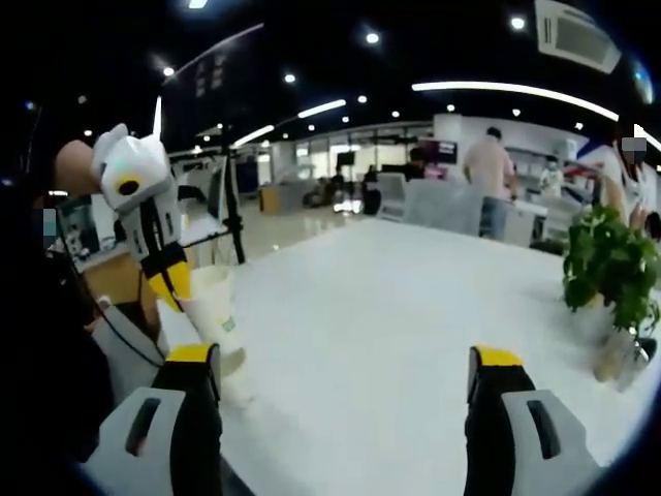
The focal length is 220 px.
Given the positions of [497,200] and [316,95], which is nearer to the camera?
[497,200]

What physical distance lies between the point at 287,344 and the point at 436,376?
10.90 inches

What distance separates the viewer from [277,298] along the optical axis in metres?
0.55

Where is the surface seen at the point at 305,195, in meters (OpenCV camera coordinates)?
(-0.893, -1.360, 5.205)

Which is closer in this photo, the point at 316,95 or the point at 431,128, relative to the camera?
the point at 316,95

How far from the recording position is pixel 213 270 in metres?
0.20

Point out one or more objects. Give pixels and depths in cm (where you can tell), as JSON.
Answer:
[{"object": "paper cup", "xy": [216, 310], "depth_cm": 17.6}, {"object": "potted plant", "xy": [609, 274]}, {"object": "table", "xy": [412, 320], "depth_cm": 43.8}]

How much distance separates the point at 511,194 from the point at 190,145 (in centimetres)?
696.7

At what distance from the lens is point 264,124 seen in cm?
486.5

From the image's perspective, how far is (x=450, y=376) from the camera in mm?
287

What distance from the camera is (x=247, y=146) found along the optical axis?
4.91 metres

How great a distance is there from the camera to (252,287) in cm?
59.9

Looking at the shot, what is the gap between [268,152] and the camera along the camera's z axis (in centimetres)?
505.6

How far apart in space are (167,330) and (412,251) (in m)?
0.84

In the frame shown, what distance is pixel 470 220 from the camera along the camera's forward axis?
982 millimetres

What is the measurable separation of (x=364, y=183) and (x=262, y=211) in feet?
8.41

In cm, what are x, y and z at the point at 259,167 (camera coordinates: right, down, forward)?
(-212.0, -215.9, 510.8)
